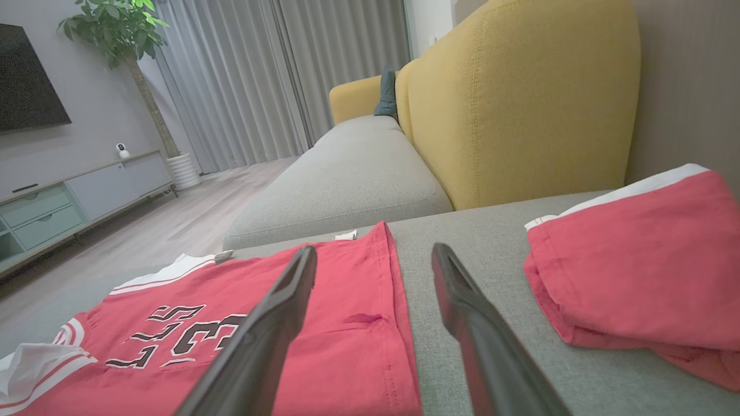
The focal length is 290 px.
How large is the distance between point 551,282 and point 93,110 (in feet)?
11.886

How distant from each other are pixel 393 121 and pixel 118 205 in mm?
2290

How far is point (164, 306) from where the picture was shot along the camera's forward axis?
32.8cm

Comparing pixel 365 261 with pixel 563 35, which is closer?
pixel 365 261

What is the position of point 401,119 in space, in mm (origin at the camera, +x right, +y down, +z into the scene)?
(210, -748, 1909)

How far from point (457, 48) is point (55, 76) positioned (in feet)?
10.797

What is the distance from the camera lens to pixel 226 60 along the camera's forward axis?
3349mm

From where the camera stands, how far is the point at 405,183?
682mm

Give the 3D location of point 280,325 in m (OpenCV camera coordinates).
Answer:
(-0.024, 0.025, 0.076)

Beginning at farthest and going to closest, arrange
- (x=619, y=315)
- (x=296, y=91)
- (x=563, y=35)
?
(x=296, y=91) > (x=563, y=35) > (x=619, y=315)

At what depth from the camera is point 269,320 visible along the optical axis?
0.247 feet

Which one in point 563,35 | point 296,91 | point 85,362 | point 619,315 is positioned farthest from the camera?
point 296,91

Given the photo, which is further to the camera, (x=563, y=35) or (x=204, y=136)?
(x=204, y=136)

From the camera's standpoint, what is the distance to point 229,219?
1.890m

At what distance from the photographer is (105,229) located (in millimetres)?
2378

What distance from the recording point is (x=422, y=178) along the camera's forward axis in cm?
71.3

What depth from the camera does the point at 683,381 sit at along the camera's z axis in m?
0.160

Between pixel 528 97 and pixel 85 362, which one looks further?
pixel 528 97

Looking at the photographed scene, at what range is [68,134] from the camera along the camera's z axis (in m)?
2.201

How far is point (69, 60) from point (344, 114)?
2393 millimetres

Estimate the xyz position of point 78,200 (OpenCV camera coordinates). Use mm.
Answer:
(-2063, -215, 1935)

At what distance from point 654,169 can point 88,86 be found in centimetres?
378.6

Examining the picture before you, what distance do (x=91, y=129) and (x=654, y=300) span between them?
3.586 meters
